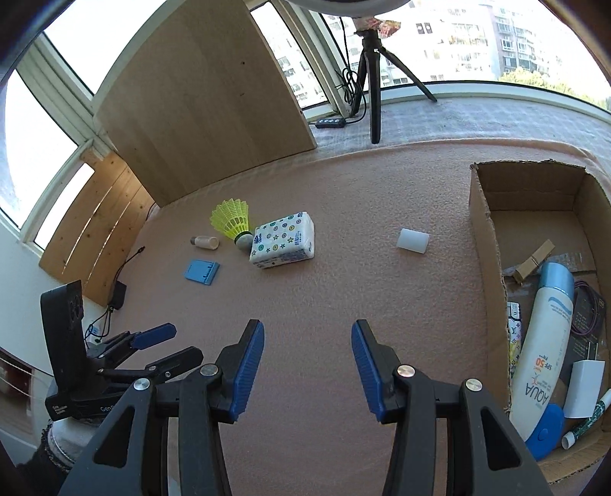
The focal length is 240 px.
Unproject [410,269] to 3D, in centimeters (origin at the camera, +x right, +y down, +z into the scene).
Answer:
(9.9, 0.5, 21.0)

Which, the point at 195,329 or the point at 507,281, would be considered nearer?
the point at 507,281

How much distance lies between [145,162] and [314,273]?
598 mm

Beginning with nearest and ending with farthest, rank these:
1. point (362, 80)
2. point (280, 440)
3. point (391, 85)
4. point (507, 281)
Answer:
1. point (507, 281)
2. point (280, 440)
3. point (362, 80)
4. point (391, 85)

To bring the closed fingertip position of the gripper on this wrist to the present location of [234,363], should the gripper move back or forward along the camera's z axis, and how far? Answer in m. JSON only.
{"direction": "back", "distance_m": 0.048}

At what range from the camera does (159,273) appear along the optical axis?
42.5cm

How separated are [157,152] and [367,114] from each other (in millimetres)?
511

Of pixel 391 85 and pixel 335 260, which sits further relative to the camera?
pixel 391 85

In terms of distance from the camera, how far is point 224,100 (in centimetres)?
34.3

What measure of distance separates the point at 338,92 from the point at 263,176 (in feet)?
0.74

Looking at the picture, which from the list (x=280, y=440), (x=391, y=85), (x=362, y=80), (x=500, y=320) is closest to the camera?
(x=500, y=320)

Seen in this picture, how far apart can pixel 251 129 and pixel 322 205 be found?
234mm

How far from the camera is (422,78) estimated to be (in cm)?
33.8

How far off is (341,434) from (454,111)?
50.5 cm

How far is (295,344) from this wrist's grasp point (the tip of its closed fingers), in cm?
10.5

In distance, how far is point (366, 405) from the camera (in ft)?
0.55

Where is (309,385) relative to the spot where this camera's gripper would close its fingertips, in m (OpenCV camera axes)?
(0.001, 0.075, 0.068)

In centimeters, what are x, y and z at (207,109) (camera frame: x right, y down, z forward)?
(-19.6, -30.7, 36.0)

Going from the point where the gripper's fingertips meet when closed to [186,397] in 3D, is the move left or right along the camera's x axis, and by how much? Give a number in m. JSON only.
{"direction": "left", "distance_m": 0.039}

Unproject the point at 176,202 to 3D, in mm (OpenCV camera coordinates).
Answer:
(-368, -176, 581)

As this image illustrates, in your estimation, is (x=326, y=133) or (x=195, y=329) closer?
(x=195, y=329)

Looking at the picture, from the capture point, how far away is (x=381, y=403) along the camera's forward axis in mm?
65

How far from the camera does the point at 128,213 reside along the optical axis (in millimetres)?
607

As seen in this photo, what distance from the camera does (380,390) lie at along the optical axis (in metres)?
0.07

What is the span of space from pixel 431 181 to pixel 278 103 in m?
0.28

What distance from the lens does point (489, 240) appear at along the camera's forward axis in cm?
13.5

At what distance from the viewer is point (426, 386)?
65mm
